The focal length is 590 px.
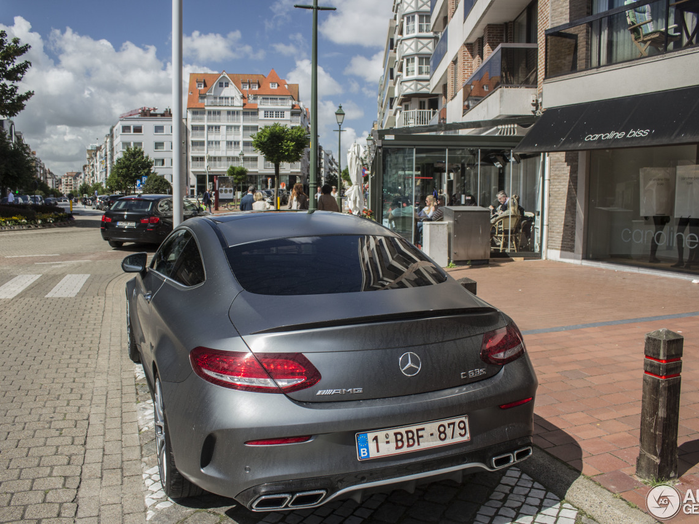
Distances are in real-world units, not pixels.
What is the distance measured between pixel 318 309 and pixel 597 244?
12130 mm

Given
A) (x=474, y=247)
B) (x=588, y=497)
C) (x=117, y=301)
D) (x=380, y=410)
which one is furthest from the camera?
(x=474, y=247)

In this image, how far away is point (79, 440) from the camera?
12.6ft

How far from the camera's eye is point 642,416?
3186 mm

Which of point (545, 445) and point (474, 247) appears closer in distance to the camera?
point (545, 445)

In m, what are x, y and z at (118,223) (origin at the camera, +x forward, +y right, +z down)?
(17.41, -6.86, -1.15)

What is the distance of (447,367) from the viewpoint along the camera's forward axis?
259 cm

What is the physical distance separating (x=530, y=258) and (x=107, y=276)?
9764mm

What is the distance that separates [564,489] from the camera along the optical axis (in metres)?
3.17

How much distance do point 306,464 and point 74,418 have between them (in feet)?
8.68

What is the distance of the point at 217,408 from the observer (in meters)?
2.40

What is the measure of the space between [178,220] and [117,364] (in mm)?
4230

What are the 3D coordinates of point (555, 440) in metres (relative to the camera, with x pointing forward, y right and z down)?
(3.72, 1.30, 1.13)

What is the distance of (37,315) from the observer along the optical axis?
8.10 metres

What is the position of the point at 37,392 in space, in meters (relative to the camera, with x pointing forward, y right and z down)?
(4.80, -2.57, 1.07)

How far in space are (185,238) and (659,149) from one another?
36.2ft

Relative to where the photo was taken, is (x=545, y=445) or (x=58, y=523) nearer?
(x=58, y=523)

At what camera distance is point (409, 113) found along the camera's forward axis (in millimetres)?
41174

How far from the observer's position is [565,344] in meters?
6.02

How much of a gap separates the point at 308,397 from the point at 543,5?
51.3 ft

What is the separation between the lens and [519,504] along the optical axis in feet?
10.0

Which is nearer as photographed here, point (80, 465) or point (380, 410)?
point (380, 410)

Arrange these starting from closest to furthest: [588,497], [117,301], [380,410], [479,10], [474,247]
[380,410]
[588,497]
[117,301]
[474,247]
[479,10]
